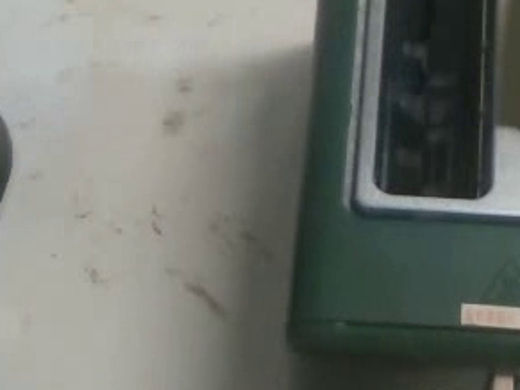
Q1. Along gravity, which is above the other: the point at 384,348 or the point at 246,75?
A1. point at 384,348

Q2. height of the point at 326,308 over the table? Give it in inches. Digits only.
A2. 6.2

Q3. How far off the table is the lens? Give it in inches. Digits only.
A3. 17.2

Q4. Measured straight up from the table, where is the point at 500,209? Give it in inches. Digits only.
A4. 6.2

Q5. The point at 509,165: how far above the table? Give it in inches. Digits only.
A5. 6.2

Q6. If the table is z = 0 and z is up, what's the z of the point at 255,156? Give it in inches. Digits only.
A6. 0.0

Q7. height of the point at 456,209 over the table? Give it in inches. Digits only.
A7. 6.2

